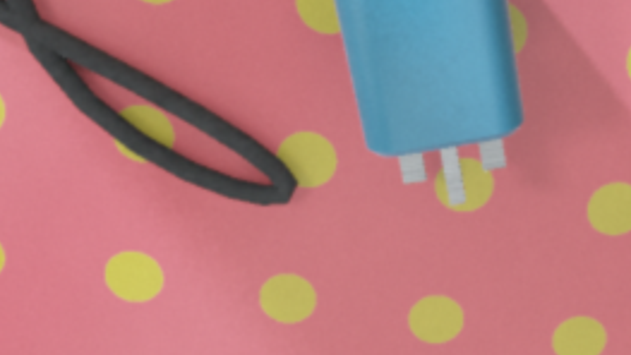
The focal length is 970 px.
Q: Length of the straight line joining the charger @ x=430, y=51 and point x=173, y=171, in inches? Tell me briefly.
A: Straight-line distance, the charger @ x=430, y=51 to point x=173, y=171: 3.5 in.
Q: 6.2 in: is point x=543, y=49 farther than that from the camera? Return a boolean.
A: True
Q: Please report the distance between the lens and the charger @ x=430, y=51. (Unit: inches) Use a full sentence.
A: The picture puts the charger @ x=430, y=51 at a depth of 8.8 in.
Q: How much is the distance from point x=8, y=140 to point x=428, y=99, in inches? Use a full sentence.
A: Point x=8, y=140 and point x=428, y=99 are 4.9 in apart.
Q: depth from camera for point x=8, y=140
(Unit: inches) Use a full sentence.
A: In camera coordinates, point x=8, y=140 has a depth of 11.2 in.
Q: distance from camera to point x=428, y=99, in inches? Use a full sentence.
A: Point x=428, y=99 is at a depth of 9.0 in.
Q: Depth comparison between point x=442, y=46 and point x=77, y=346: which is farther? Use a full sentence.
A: Given point x=442, y=46 and point x=77, y=346, the farther one from the lens is point x=77, y=346.
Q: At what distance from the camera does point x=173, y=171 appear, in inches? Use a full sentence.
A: The distance from the camera to point x=173, y=171 is 10.9 in.
